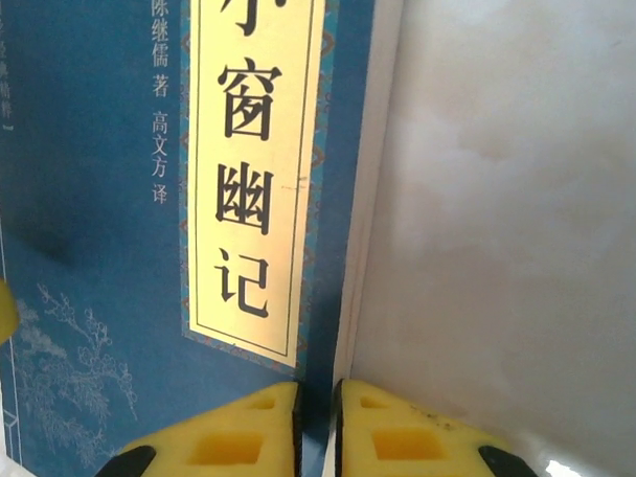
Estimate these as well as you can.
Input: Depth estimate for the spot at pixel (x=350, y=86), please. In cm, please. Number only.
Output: 7.2
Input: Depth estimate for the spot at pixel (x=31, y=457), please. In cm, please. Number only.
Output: 14.4
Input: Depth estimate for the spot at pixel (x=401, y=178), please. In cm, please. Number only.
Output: 8.2
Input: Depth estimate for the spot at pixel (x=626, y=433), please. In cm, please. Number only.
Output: 7.2
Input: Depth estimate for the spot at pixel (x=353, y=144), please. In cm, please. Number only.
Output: 7.3
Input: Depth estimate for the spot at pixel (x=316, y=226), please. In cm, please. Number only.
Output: 7.9
